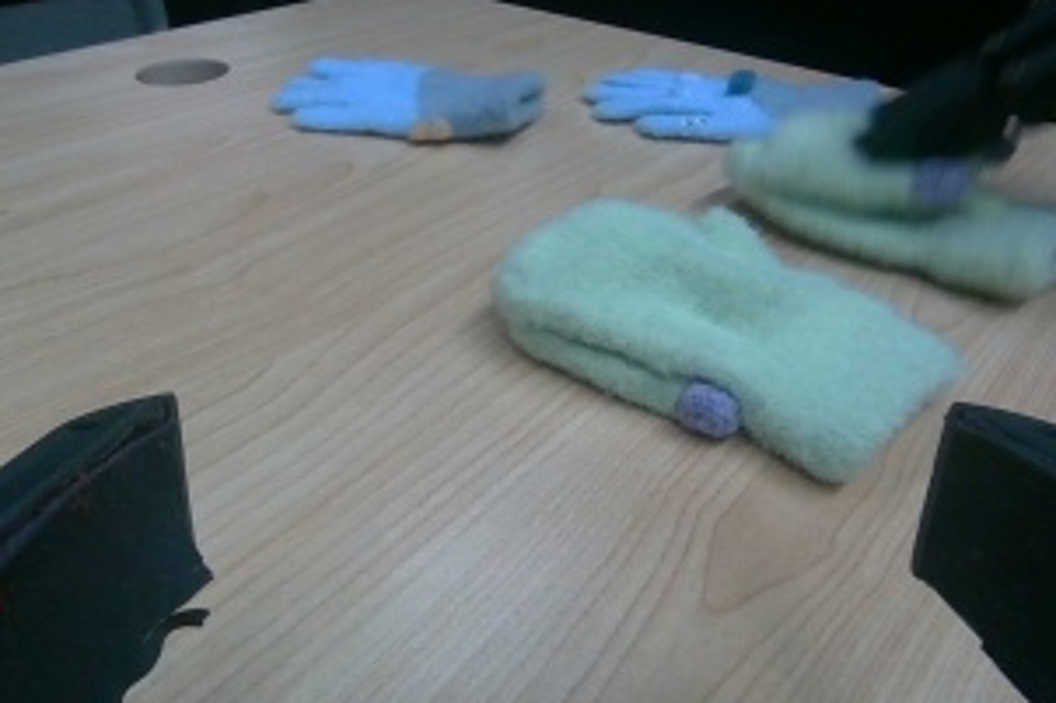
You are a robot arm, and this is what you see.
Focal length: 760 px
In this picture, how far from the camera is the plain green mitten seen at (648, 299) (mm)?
201 mm.

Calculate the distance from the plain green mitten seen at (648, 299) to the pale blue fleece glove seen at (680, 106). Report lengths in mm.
196 mm.

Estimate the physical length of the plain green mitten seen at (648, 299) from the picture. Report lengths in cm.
11 cm.

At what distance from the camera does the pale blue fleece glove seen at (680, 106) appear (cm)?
35 cm.

